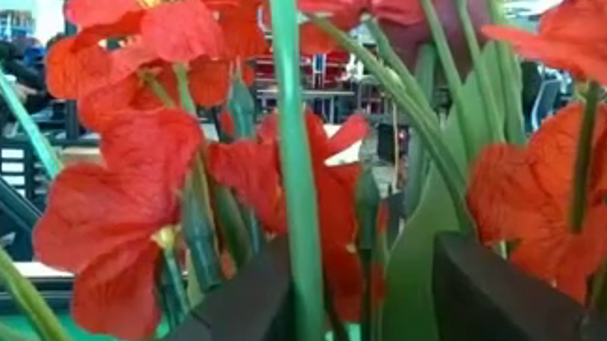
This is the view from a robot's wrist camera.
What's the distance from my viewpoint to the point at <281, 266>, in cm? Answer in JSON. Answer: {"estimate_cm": 8.8}
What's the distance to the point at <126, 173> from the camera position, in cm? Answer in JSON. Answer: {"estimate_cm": 11.3}
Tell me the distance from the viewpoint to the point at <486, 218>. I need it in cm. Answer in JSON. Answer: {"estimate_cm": 10.9}
